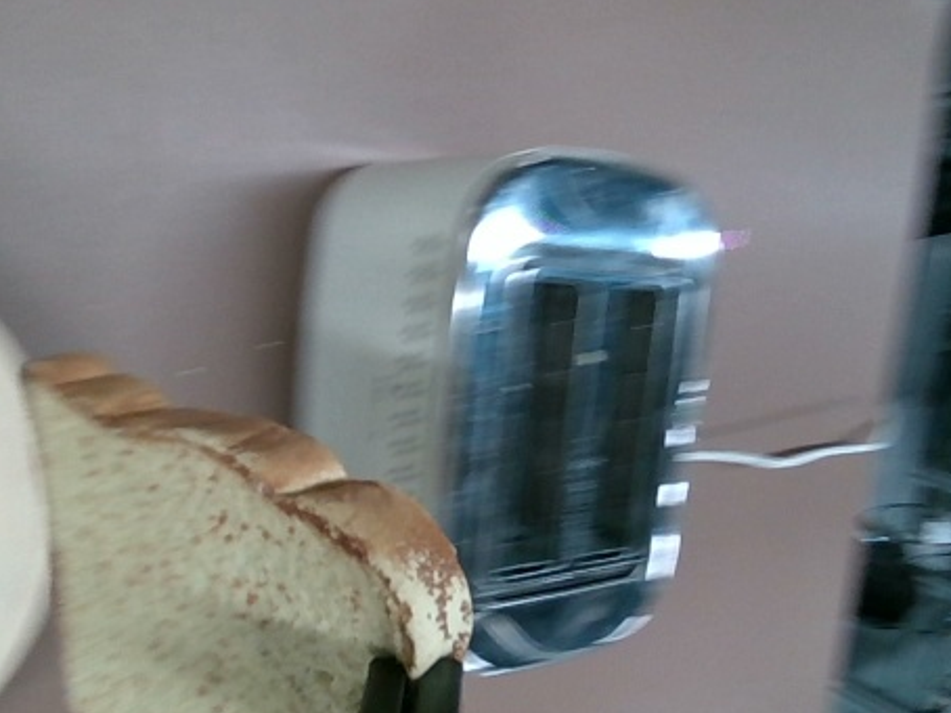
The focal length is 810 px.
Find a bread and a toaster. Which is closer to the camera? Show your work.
Bread: pixel (233, 579), depth ≈ 17.3 cm
Toaster: pixel (507, 309), depth ≈ 35.3 cm
Compare the depths: 17.3 < 35.3
Closer: bread
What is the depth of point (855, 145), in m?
0.758
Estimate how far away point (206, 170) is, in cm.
44.2
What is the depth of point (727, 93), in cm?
65.2
